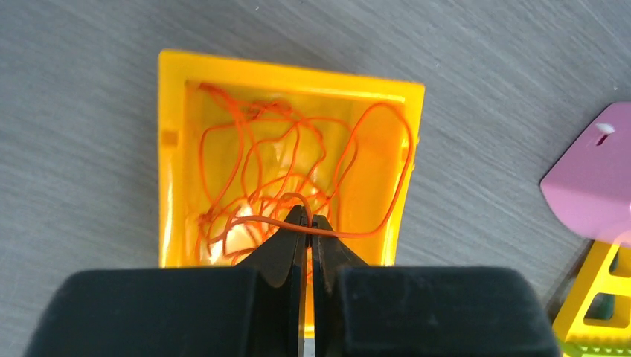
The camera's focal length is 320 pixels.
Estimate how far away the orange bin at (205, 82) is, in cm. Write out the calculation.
Physical size ≈ 11.7 cm
Edge pixels: (158, 158), (413, 158)
Size in the image = 413 - 158 = 255 px
Distance = focal length * physical size / size in the image = 320 * 11.7 / 255 = 14.7 cm
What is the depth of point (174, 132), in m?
0.13
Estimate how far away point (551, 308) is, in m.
0.34
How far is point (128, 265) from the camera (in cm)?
21.8
